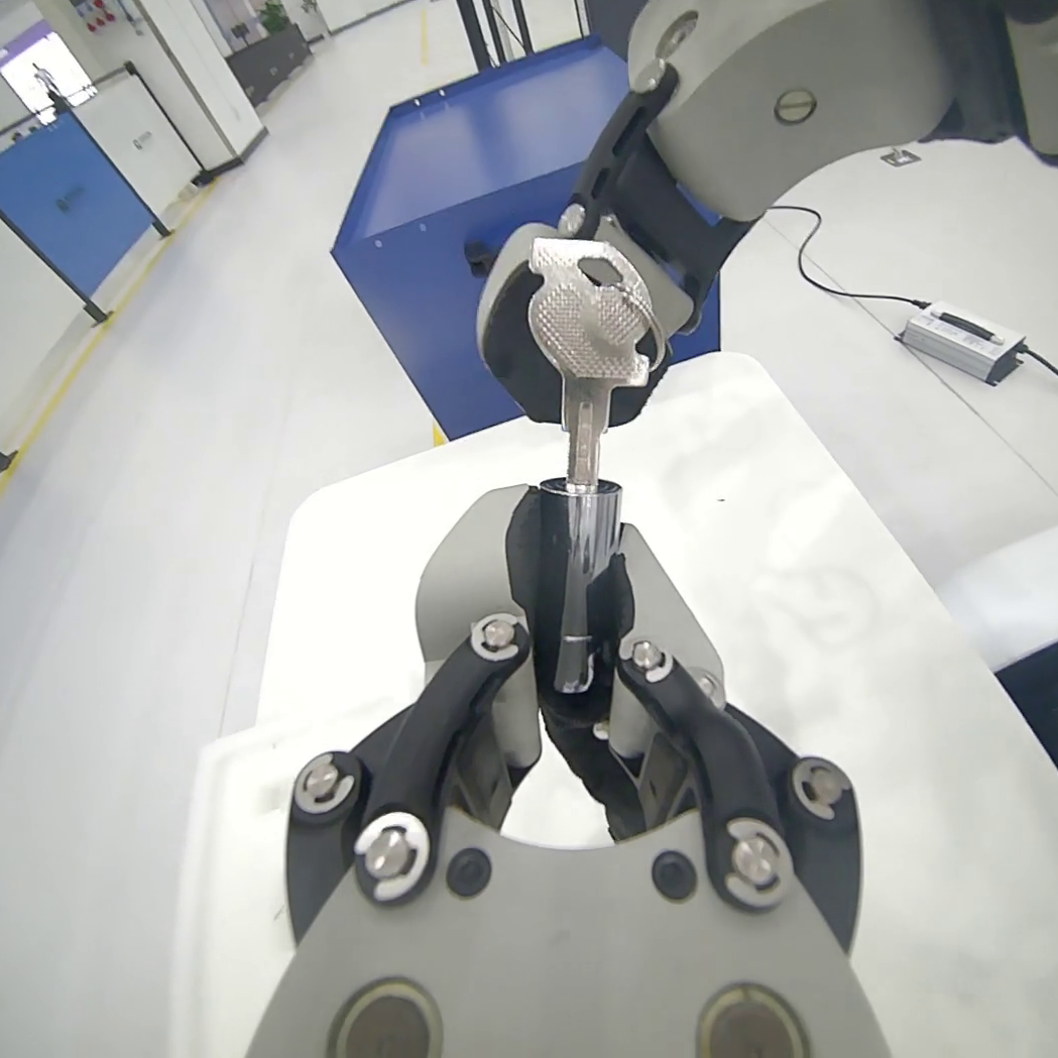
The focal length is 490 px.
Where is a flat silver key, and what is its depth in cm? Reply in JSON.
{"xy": [589, 315], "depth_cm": 10.1}
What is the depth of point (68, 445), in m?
2.257
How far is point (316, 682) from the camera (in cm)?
45.6
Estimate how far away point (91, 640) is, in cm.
144.5
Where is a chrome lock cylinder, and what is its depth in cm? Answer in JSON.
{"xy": [584, 586], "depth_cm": 11.6}
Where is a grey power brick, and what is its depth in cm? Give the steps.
Position in the image: (963, 341)
Endpoints: (913, 316), (1017, 365)
Span in the image = sqrt((1017 - 913)**2 + (365 - 316)**2) = 115 px
Real span ~ 28.5 cm
Distance from the camera = focal length * real span / span in the image = 490 * 28.5 / 115 = 121.4 cm
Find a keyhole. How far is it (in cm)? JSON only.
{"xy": [584, 485], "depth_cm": 11.4}
